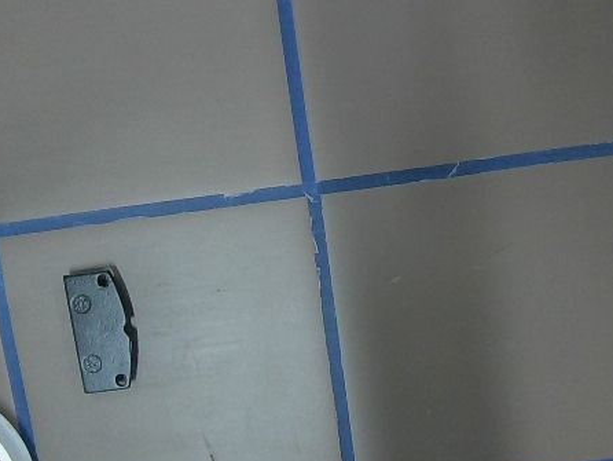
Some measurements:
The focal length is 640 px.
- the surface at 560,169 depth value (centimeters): 45
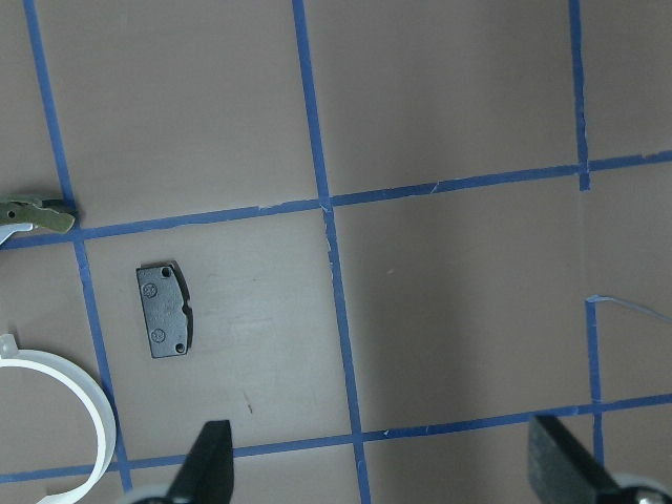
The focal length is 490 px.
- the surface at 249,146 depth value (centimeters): 45
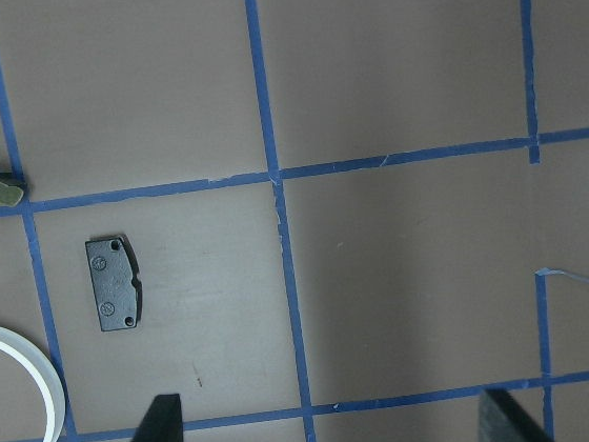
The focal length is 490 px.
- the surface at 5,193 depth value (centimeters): 44
